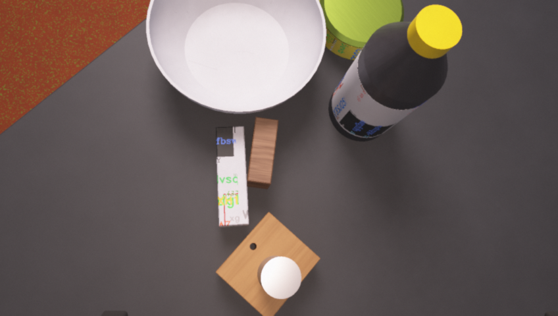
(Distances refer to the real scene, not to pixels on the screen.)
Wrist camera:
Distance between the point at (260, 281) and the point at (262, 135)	123 millimeters
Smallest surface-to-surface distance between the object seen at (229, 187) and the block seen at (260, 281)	6 millimeters
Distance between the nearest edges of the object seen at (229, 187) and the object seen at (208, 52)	13 millimeters
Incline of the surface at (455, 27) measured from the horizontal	0 deg
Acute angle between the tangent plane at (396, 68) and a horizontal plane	59 deg
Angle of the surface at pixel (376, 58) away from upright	31 deg
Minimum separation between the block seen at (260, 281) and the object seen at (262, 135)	23 millimeters
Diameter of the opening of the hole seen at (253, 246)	6 millimeters
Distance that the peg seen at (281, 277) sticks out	44 millimeters
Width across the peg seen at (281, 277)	29 millimeters
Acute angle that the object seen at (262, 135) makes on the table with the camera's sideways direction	83 deg
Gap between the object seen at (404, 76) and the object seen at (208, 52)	25 millimeters
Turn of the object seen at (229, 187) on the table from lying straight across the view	86 deg
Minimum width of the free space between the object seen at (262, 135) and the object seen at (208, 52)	4 millimeters
